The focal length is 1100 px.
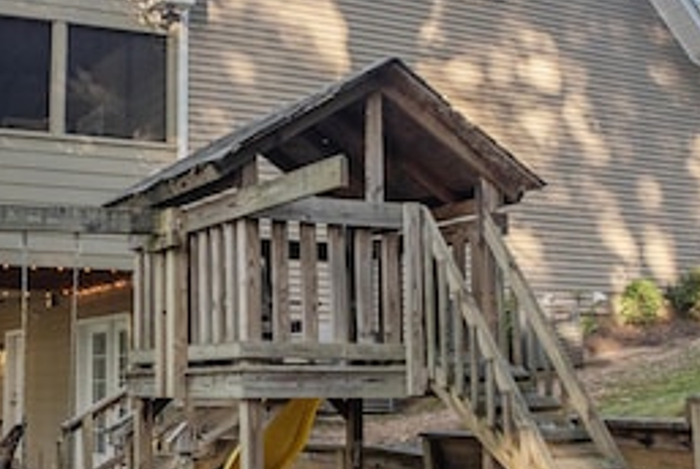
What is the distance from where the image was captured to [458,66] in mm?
14858

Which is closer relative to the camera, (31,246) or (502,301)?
(502,301)

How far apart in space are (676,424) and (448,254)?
1.69m

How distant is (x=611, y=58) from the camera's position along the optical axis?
1615 centimetres

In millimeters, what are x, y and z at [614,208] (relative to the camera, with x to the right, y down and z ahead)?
(3599, -356, 15804)

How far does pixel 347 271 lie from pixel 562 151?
885cm

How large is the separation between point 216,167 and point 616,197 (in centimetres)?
977

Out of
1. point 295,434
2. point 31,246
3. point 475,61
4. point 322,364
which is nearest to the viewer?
point 322,364

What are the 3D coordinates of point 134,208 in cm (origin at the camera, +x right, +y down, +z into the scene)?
(-154, -18, 771)

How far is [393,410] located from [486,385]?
6968 mm

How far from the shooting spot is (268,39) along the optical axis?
13.6m

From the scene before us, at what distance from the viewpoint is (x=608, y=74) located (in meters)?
16.1

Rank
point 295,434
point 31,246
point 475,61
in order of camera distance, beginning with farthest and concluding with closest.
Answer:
1. point 475,61
2. point 31,246
3. point 295,434

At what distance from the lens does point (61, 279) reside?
14.0m

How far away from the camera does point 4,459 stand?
12.4m

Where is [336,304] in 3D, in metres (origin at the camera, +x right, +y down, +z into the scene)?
(-0.10, 0.45, 7.17)

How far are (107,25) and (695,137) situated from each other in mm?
8949

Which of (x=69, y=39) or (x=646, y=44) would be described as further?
(x=646, y=44)

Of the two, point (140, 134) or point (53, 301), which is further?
point (53, 301)

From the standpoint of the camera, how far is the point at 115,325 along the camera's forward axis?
14.3 metres

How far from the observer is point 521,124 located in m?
15.2

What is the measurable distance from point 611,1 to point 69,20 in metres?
8.02

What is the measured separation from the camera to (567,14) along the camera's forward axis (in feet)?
52.1
